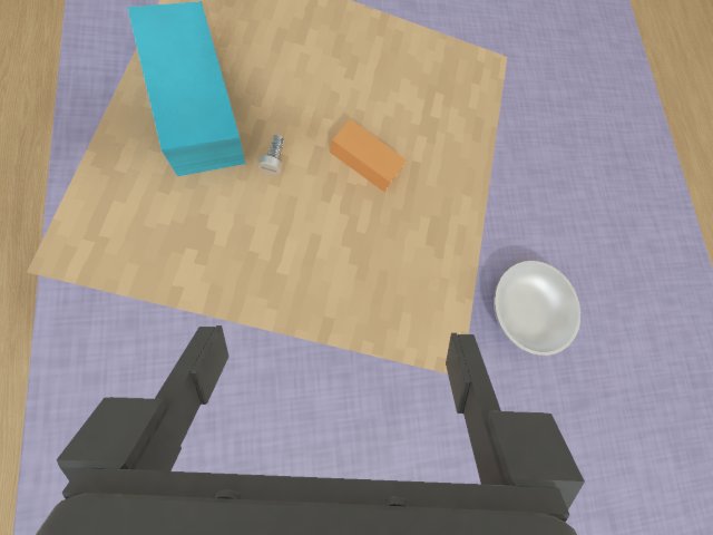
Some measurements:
Less than 50 centimeters from the camera: is that where the bolt located at [271, 161] is?
(A) Yes (B) No
A
Quick one: depth of the box located at [185, 87]?
(A) 33 centimeters (B) 17 centimeters (C) 9 centimeters
A
Tell me the distance between the bowl located at [537, 308] and the bolt located at [271, 161].
(A) 31 centimeters (B) 7 centimeters (C) 15 centimeters
A
Depth to the block located at [367, 155], please.
(A) 25 centimeters (B) 37 centimeters (C) 17 centimeters (D) 55 centimeters
B
Which is the more faraway one, point [683, 428] or point [23, 397]?
(A) point [23, 397] (B) point [683, 428]
A
